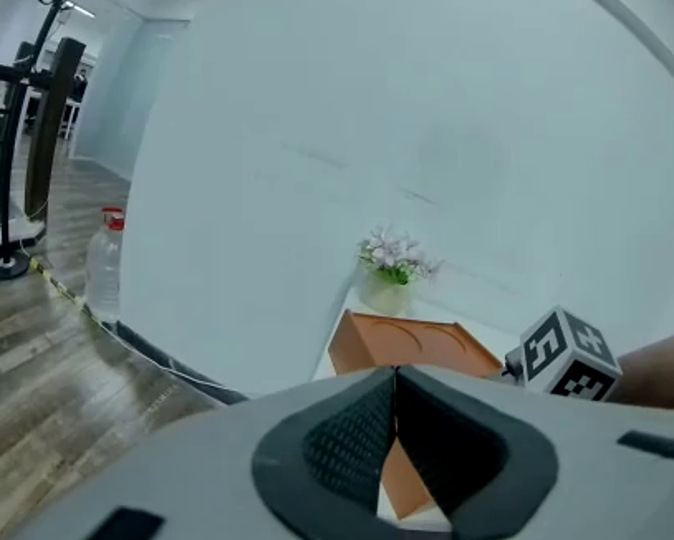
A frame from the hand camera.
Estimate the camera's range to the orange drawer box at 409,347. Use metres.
0.354 metres

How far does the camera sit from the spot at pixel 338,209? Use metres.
0.735 metres

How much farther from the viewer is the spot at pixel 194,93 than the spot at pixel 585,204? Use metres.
0.162 metres

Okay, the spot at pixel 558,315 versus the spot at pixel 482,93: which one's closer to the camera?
The spot at pixel 558,315

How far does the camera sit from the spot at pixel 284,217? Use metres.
0.776 metres

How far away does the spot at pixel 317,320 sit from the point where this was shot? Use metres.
0.849 metres

